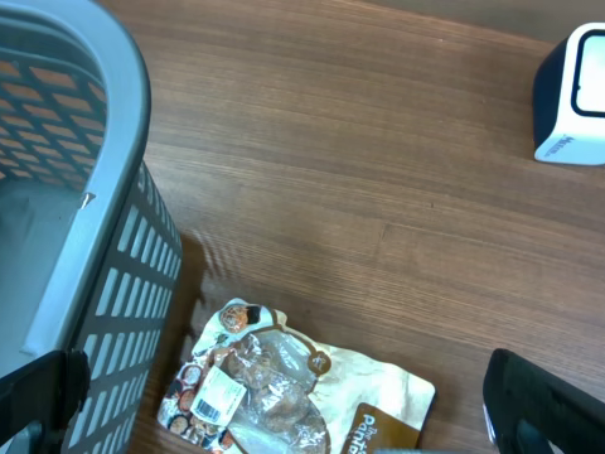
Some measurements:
how far forward along the gripper's pointing direction is the label at <221, 392> relative to the finger tips
Measure in millimeters. Roughly is fine.
204
Right or left: which way to slide the gripper toward the label at <221, 392>?
left
Is the target, the basket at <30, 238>, left or right of where the fingers are?
left
